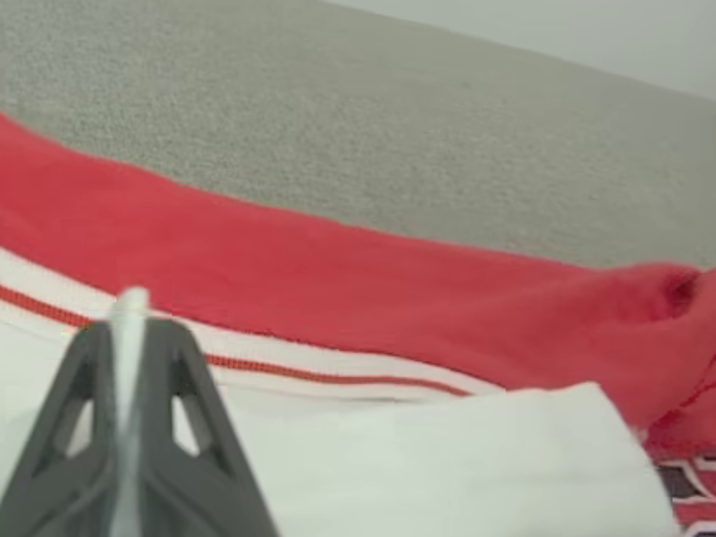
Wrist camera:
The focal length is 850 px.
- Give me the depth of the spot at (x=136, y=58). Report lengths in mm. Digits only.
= 283
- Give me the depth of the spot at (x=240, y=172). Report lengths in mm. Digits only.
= 255
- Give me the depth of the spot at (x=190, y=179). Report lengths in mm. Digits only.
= 239
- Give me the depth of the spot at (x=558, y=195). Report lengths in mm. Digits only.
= 347
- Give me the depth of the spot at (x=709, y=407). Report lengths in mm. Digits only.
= 241
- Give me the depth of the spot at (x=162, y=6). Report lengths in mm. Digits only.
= 331
